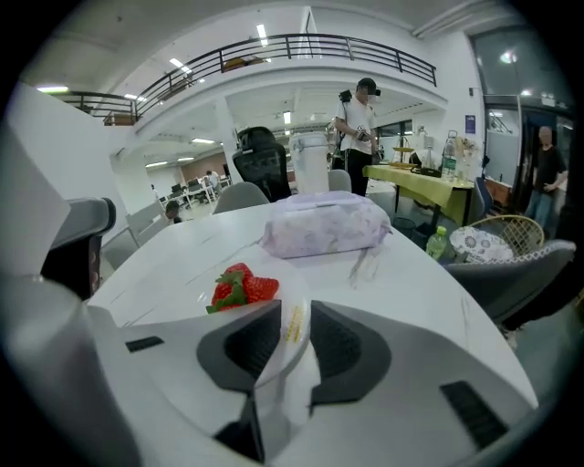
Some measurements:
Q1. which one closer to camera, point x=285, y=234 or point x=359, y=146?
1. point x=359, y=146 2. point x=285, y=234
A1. 2

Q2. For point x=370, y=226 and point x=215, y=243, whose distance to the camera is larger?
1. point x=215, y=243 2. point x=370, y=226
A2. 1

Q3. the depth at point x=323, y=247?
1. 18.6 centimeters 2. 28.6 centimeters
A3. 1

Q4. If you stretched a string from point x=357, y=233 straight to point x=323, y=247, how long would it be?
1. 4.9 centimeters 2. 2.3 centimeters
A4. 1

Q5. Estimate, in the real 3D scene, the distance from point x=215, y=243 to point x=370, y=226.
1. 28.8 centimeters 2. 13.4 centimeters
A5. 1

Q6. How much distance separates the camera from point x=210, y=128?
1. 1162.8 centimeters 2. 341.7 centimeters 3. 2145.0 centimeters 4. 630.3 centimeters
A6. 2

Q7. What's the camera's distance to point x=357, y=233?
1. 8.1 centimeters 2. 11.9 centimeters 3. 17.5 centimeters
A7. 3

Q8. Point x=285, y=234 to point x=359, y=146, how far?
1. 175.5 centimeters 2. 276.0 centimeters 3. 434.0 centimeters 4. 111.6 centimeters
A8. 1

